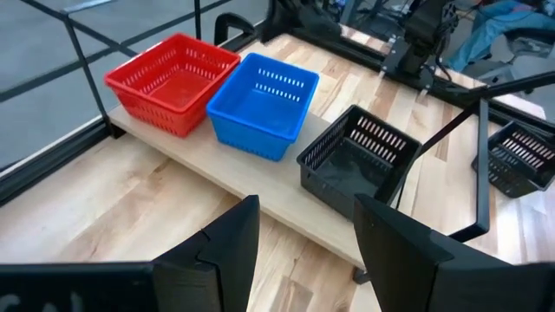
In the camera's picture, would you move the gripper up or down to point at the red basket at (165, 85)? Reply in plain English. For the fingers to point right at the red basket at (165, 85), the wrist-cam view says move up.
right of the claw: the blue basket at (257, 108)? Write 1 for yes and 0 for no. 0
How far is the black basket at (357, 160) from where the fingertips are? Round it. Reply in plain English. The black basket at (357, 160) lies roughly 13in from the fingertips.
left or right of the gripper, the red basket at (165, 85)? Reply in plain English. The red basket at (165, 85) lies to the gripper's left.
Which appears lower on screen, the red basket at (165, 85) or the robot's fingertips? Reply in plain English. In the photo, the robot's fingertips appear lower than the red basket at (165, 85).
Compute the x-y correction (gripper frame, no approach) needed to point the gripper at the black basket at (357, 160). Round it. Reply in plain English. To center the black basket at (357, 160) on the tool axis, the gripper moves 4in to the right and 4in down.
